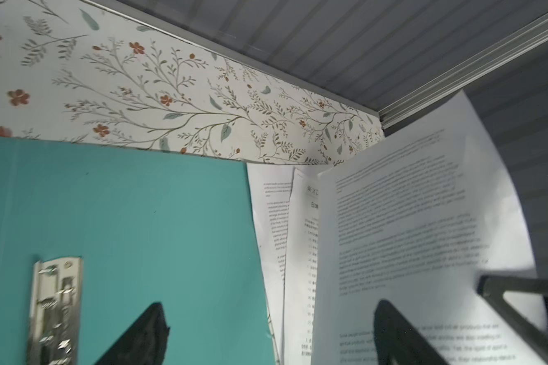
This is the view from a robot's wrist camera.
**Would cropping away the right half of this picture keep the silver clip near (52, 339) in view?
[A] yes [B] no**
[A] yes

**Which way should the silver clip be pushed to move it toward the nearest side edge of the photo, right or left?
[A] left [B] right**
[A] left

